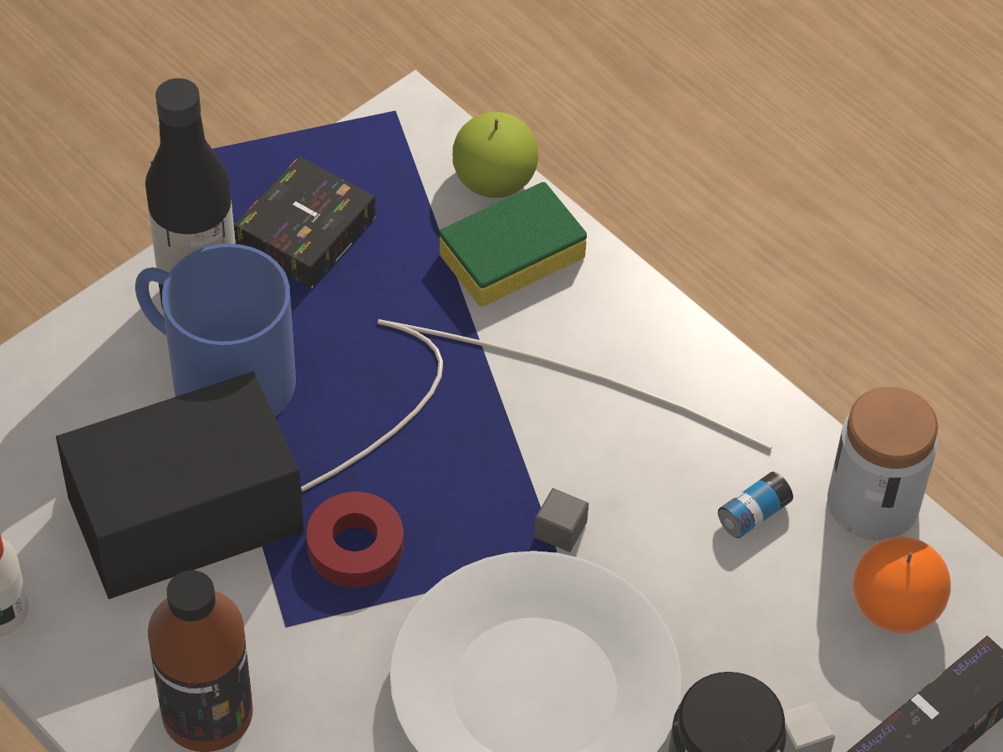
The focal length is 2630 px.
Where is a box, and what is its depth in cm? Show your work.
Position in the image: (306, 221)
Edges: (269, 187), (342, 253)
Size in pixels = sqrt((342 - 269)^2 + (253 - 187)^2) = 98 px
Actual size ≈ 7.8 cm
Depth = focal length * actual size / size in pixels = 2630 * 7.8 / 98 = 209.3 cm
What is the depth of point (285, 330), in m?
1.87
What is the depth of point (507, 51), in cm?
301.3
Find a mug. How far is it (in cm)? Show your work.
Position in the image: (224, 312)
Edges: (166, 336), (292, 327)
Size in pixels = sqrt((292 - 166)^2 + (336 - 327)^2) = 126 px
Actual size ≈ 8.9 cm
Depth = focal length * actual size / size in pixels = 2630 * 8.9 / 126 = 185.8 cm
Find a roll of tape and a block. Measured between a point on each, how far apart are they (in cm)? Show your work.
Roll of tape: pixel (359, 561), depth ≈ 183.6 cm
Block: pixel (561, 520), depth ≈ 184.9 cm
Offset across the image ≈ 14.4 cm
Depth offset = 184.9 - 183.6 = 1.3 cm
Straight-line distance = sqrt(offset across the image^2 + depth offset^2) = sqrt(14.4^2 + 1.3^2) = 14.5 cm
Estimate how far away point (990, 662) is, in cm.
178.4
